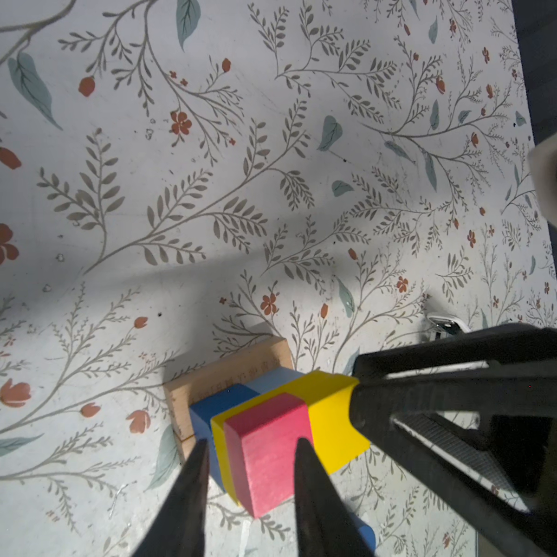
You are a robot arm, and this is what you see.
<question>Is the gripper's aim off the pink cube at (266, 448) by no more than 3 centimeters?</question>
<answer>Yes</answer>
